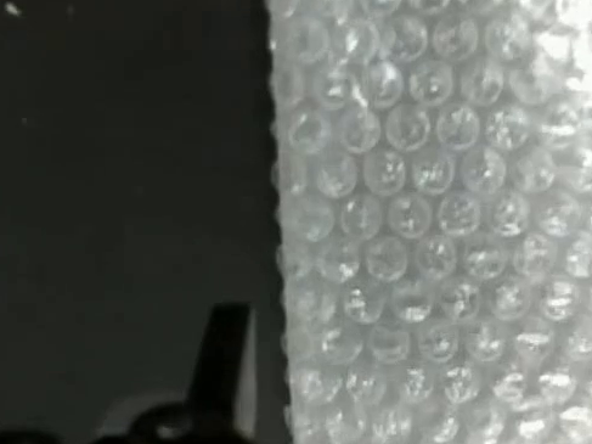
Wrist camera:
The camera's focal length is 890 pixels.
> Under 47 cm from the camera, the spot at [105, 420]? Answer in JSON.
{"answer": true}
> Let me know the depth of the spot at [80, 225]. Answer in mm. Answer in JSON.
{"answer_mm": 235}
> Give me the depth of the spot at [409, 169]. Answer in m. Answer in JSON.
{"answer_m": 0.225}
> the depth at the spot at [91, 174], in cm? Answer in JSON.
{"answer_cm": 23.3}
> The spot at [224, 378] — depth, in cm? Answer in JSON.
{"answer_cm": 12.9}
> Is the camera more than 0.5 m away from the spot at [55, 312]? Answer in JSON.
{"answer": false}
